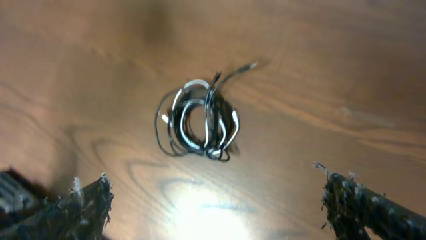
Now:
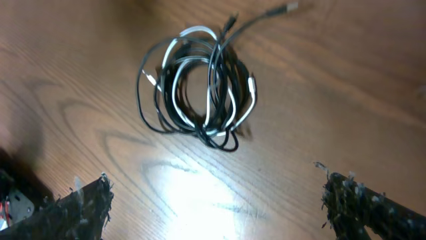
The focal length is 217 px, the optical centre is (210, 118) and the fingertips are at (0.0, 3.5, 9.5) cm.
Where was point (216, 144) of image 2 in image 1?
[214, 157]
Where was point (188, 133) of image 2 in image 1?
[193, 153]
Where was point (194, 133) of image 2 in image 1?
[198, 152]
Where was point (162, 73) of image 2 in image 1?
[172, 113]
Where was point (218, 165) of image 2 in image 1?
[217, 176]
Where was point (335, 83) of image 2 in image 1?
[289, 109]
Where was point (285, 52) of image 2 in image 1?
[255, 92]
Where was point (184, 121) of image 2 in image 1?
[190, 145]
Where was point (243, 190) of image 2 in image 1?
[237, 192]
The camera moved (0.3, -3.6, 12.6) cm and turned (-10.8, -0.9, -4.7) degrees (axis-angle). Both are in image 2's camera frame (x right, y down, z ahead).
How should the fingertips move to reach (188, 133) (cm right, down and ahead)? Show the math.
In image 1: (193, 153)
Lens distortion: small
With the camera's turn undone = (193, 153) rotated by (10.8, 0.9, 4.7) degrees = (196, 110)
Parallax in y = 110 - 133 = -23 px
Pixels from centre = 110 - 118 = -8 px
Depth = (focal length * move down - pixels from centre * move ahead) / parallax = (217 * (-3.6) - (-8) * 12.6) / (-23) = (-781.2 - (-100.8)) / (-23) = -680.4 / (-23) = 29.6 cm
Right of the camera = (x - centre x) * depth / focal length = (188 - 210) * 29.6 / 217 = -3.0 cm
Down from the camera = (y - centre y) * depth / focal length = (133 - 118) * 29.6 / 217 = 2.0 cm
From the fingertips = (right, down, depth) - fingertips = (-3.0, 2.0, 29.6) - (0.0, 3.5, 9.5) = (-3.0, -1.5, 20.1) cm
Is that point where the fingertips would close? no
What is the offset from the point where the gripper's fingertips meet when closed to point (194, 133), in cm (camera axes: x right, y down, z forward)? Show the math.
In image 1: (198, 152)
Lens distortion: small
With the camera's turn undone = (198, 152) rotated by (10.8, 0.9, 4.7) degrees = (200, 110)
Parallax in y = 110 - 133 = -23 px
Pixels from centre = 110 - 118 = -8 px
Depth = (focal length * move down - pixels from centre * move ahead) / parallax = (217 * (-3.6) - (-8) * 12.6) / (-23) = (-781.2 - (-100.8)) / (-23) = -680.4 / (-23) = 29.6 cm
Right of the camera = (x - centre x) * depth / focal length = (194 - 210) * 29.6 / 217 = -2.2 cm
Down from the camera = (y - centre y) * depth / focal length = (133 - 118) * 29.6 / 217 = 2.0 cm
From the fingertips = (right, down, depth) - fingertips = (-2.2, 2.0, 29.6) - (0.0, 3.5, 9.5) = (-2.2, -1.5, 20.1) cm
Is that point where the fingertips would close? no
